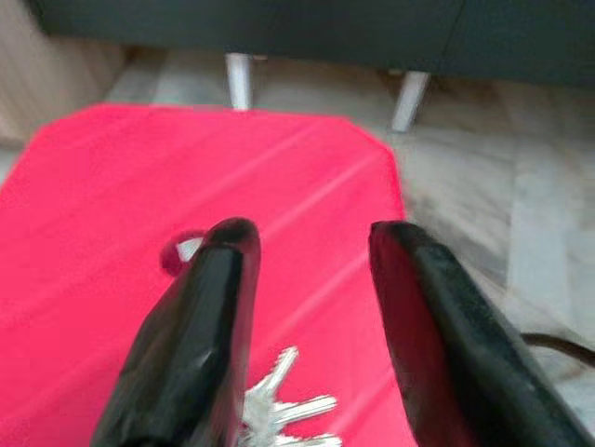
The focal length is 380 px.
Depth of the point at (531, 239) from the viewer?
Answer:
Roughly 30.3 in from the viewpoint.
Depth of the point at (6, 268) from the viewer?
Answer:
Roughly 7.9 in from the viewpoint.
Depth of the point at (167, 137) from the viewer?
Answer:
Roughly 10.6 in from the viewpoint.
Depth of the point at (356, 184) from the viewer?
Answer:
Roughly 9.8 in from the viewpoint.
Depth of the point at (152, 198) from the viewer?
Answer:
Roughly 9.2 in from the viewpoint.
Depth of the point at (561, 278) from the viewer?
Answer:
Roughly 28.4 in from the viewpoint.
